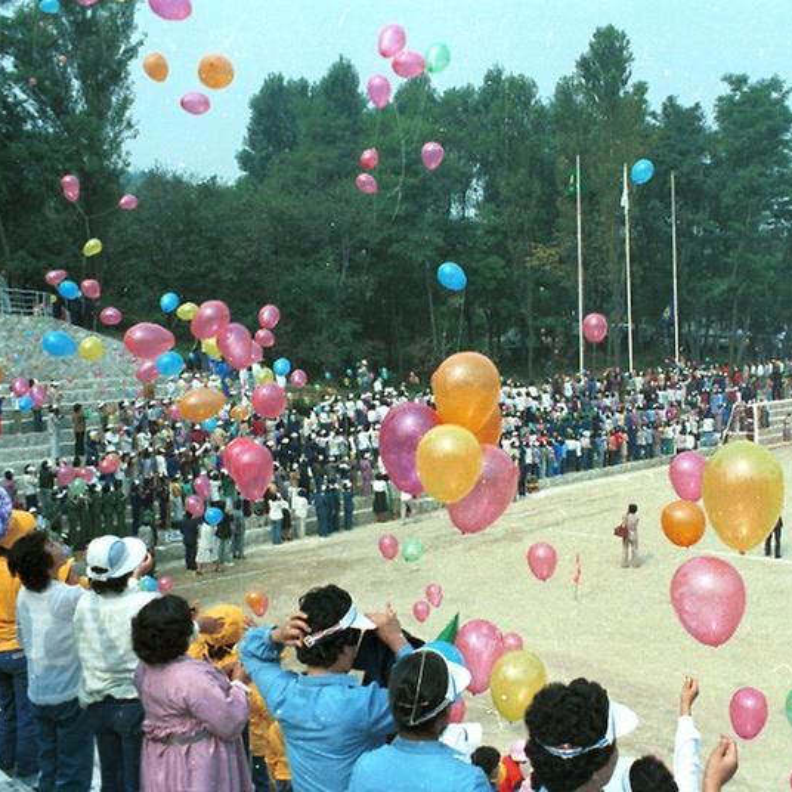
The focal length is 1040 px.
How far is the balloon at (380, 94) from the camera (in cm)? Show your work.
Endpoints: (379, 74), (379, 109)
Actual span ≈ 36.9 cm
Span in pixels = 109 − 74 = 35 px
Depth = focal length × actual span / span in pixels = 1040 × 36.9 / 35 = 1096.5 cm
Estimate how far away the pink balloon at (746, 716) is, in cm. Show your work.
Endpoints: (748, 687), (748, 740)
Actual span ≈ 29.3 cm
Span in pixels = 740 − 687 = 53 px
Depth = focal length × actual span / span in pixels = 1040 × 29.3 / 53 = 574.9 cm
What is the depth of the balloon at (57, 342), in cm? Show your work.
Endpoints: (41, 343), (77, 343)
Actual span ≈ 37.7 cm
Span in pixels = 77 − 41 = 36 px
Depth = focal length × actual span / span in pixels = 1040 × 37.7 / 36 = 1089.1 cm
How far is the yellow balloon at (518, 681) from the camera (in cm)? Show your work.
Endpoints: (535, 654), (497, 712)
Actual span ≈ 33.0 cm
Span in pixels = √((535 − 497)² + (712 − 654)²) = 69 px
Depth = focal length × actual span / span in pixels = 1040 × 33.0 / 69 = 497.4 cm
